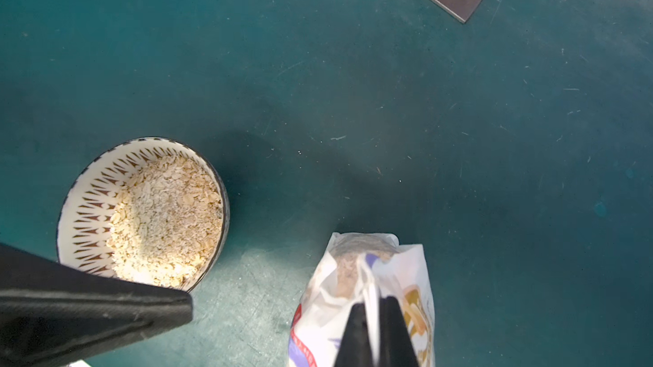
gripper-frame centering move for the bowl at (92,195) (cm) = 20.1 left; 3.6 down
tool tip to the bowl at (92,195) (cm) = 23.9
